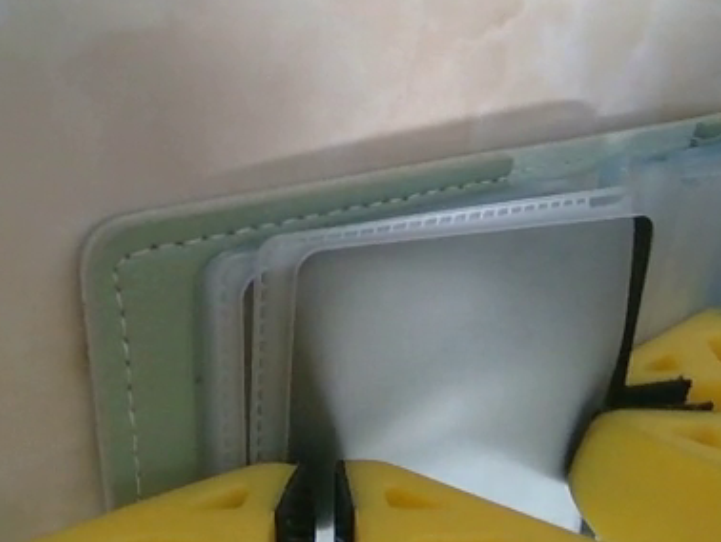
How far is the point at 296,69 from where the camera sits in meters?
0.081

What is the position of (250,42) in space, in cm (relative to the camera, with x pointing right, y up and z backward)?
(-1.1, 2.4, -7.7)

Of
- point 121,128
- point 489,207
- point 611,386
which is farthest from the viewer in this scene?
point 611,386

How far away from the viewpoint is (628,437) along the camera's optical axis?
0.107 metres

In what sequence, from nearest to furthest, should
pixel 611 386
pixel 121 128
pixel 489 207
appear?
pixel 121 128, pixel 489 207, pixel 611 386

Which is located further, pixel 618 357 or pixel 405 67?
pixel 618 357

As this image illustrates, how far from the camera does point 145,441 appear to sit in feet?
0.282

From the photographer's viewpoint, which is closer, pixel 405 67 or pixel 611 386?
pixel 405 67

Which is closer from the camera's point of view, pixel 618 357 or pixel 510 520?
pixel 510 520

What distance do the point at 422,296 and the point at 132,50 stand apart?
46mm

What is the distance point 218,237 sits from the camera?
8.1cm

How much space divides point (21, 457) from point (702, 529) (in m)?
0.083

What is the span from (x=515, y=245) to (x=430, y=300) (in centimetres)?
1.4

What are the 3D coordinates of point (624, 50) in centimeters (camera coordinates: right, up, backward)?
(3.9, 3.3, -11.3)

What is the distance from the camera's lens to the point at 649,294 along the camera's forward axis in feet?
0.430

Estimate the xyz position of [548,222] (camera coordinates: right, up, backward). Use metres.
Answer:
(0.025, 0.007, -0.103)

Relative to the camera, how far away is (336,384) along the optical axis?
9.3 centimetres

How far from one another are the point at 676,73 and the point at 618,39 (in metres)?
0.017

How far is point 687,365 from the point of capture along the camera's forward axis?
120 millimetres

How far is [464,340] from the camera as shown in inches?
3.99

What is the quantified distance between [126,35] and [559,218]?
6.3 centimetres

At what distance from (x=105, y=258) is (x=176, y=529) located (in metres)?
0.027

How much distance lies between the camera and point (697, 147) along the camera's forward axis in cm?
12.8
